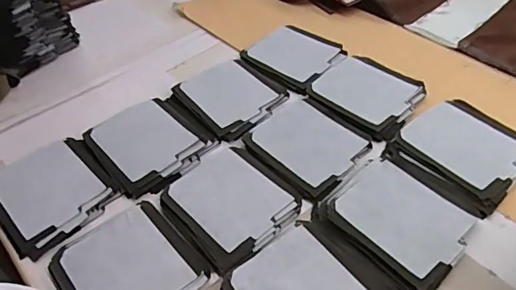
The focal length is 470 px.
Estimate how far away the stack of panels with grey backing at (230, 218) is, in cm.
57.2
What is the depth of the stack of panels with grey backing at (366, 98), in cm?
69.9
